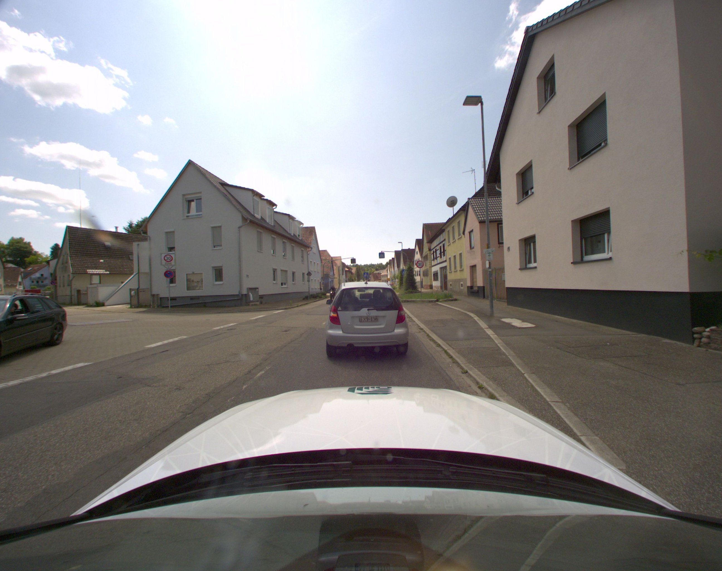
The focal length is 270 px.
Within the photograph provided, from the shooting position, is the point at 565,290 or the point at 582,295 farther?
the point at 565,290

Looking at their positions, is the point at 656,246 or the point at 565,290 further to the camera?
the point at 565,290

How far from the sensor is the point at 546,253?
947 centimetres

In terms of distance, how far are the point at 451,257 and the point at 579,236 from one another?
1966cm

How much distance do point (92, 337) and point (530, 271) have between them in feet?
51.3

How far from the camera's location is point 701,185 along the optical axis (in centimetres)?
499

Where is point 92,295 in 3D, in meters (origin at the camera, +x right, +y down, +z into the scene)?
(-27.57, 1.15, 27.27)

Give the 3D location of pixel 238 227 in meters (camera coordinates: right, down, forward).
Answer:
(-9.41, -4.06, 19.89)

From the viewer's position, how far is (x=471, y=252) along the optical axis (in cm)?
2061

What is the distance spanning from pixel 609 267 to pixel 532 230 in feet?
13.4

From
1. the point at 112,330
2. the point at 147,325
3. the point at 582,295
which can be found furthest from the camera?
the point at 147,325

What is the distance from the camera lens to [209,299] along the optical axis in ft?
67.9

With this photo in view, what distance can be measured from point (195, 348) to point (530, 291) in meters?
11.7

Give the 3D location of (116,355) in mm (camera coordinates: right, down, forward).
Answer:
(-5938, 1669, 6426)

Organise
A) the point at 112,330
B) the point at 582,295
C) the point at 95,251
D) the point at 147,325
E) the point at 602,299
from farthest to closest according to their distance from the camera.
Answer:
1. the point at 95,251
2. the point at 147,325
3. the point at 112,330
4. the point at 582,295
5. the point at 602,299

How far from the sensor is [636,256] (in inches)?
236

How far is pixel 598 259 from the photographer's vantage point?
23.1 feet

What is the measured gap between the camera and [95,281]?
32.6 m

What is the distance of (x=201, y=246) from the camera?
20776 mm

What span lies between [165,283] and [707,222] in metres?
27.8

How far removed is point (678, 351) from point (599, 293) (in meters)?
2.88

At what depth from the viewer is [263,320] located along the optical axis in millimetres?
12511

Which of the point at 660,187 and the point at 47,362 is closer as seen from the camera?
the point at 660,187
